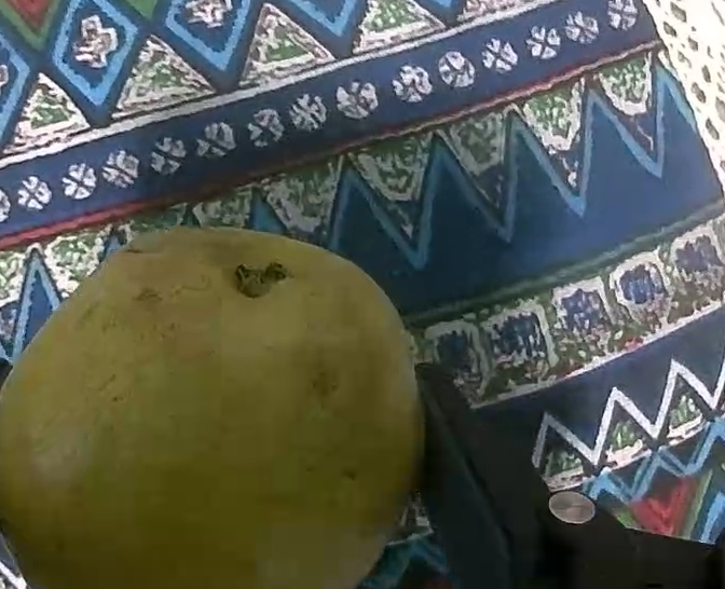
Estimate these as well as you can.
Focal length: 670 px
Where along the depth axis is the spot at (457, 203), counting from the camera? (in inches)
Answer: 7.1
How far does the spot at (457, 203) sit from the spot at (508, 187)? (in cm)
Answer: 1.5
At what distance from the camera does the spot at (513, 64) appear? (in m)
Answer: 0.182
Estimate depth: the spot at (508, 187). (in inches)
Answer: 7.1
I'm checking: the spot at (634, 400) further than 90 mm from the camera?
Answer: Yep
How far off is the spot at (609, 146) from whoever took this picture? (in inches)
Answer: 6.9
